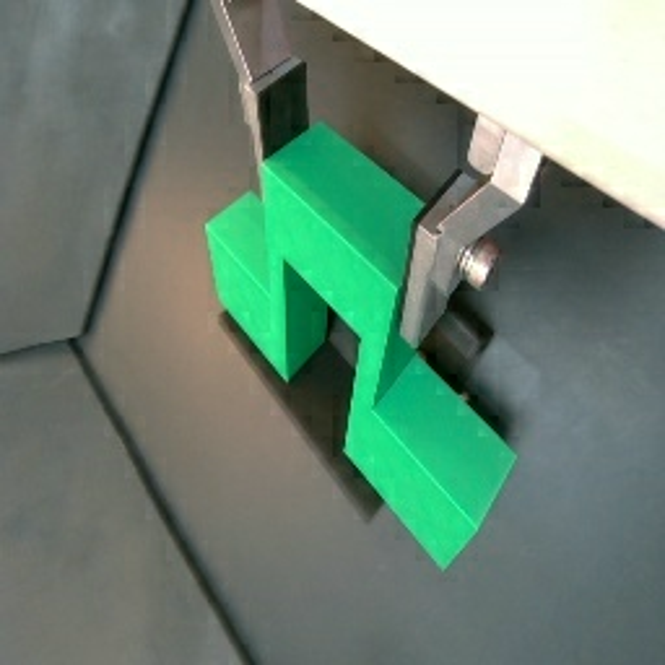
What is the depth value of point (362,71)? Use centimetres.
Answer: 22.7 cm
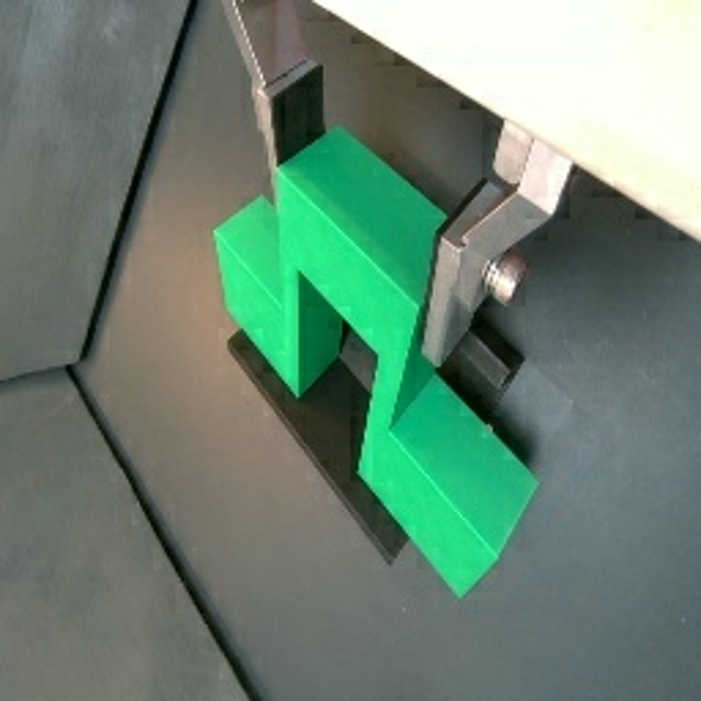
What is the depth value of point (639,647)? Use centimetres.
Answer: 17.8 cm
